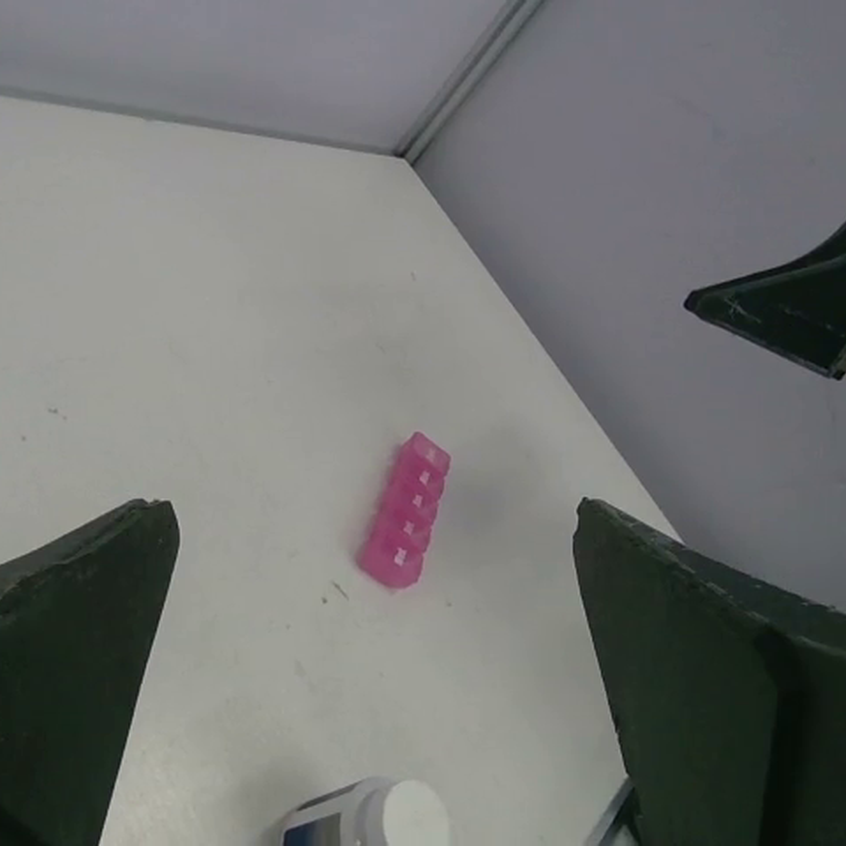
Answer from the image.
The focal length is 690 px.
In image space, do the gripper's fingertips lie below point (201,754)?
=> No.
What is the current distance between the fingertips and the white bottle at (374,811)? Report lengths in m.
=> 0.222 m in a straight line.
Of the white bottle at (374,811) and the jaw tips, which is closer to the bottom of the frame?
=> The white bottle at (374,811) is closer to the bottom edge than the jaw tips.
